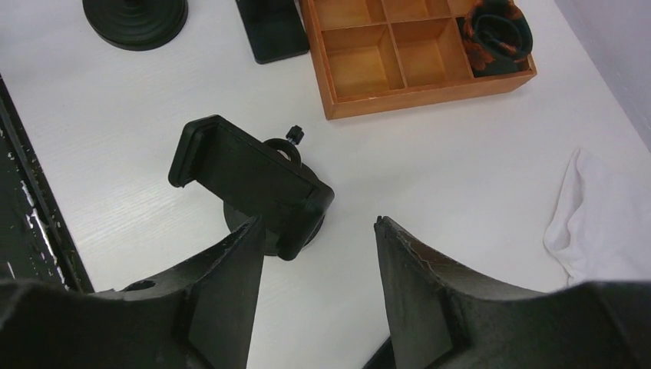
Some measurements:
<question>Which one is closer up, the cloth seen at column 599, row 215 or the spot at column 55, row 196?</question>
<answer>the spot at column 55, row 196</answer>
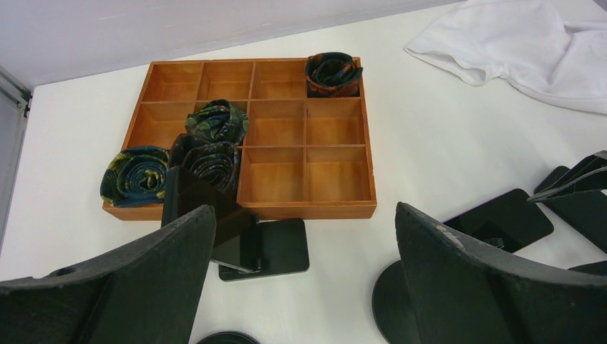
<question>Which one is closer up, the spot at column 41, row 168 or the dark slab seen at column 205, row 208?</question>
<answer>the dark slab seen at column 205, row 208</answer>
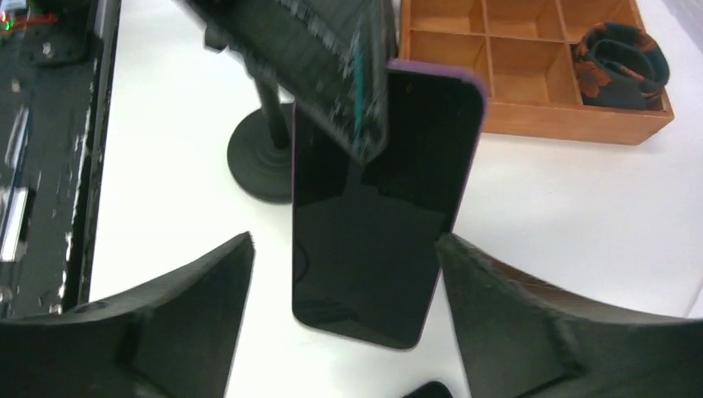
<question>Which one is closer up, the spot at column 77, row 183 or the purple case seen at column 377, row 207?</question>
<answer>the purple case seen at column 377, row 207</answer>
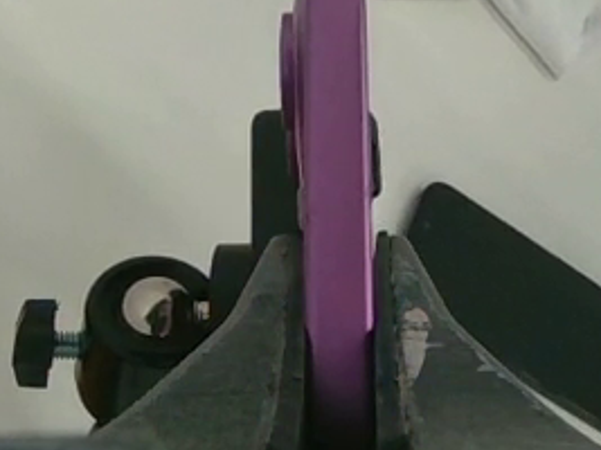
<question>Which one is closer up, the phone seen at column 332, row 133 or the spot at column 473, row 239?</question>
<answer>the phone seen at column 332, row 133</answer>
